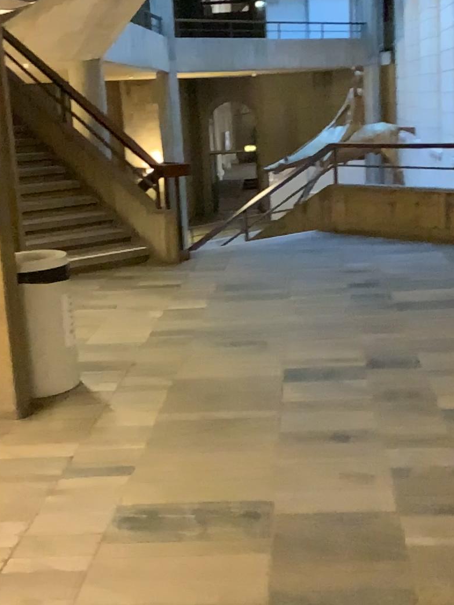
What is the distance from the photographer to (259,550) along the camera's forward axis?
10.2 ft

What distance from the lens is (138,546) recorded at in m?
3.19

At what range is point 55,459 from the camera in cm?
402

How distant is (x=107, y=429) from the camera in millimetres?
4338

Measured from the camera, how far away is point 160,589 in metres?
2.90

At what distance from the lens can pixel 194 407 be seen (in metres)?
4.54

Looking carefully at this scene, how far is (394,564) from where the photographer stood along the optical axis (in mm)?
2963

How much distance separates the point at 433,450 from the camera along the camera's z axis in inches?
151

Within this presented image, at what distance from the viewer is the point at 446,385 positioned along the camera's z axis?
463 centimetres
